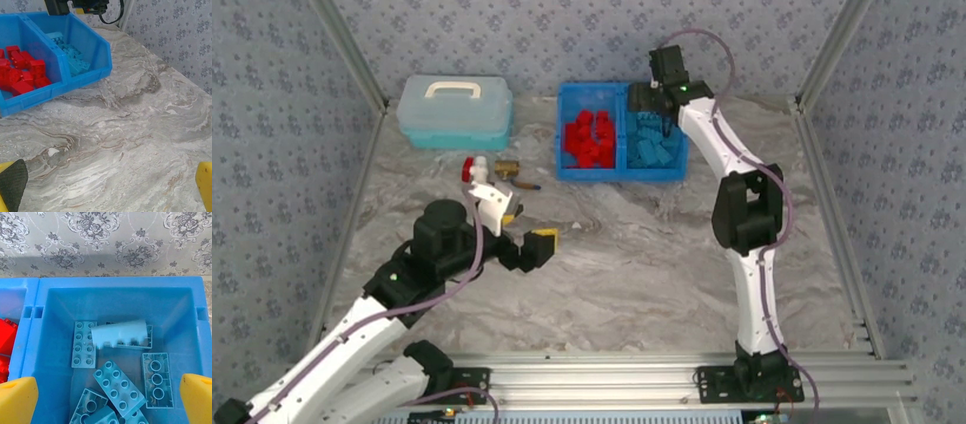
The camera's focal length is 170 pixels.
Operator: Camera-to-surface at (101, 77) range? (in metres) Just the number.
Robot: 0.512
Operator: Work out how far the surface at (25, 91) is from the camera's viewpoint. (in metres) Just the number.
Robot: 0.394
Operator: distance from the surface at (101, 77) to the surface at (25, 91)? (in metres) Just the number.
Robot: 0.213
Operator: Compute the depth of the surface at (188, 66) in camera coordinates. (in metres) Just the number.
Robot: 0.740
Operator: What's the camera's distance to the surface at (96, 171)? (in metres) Just the number.
Robot: 0.349
Operator: Would the surface at (125, 14) be farther from the viewpoint than the surface at (164, 199)?
Robot: Yep.
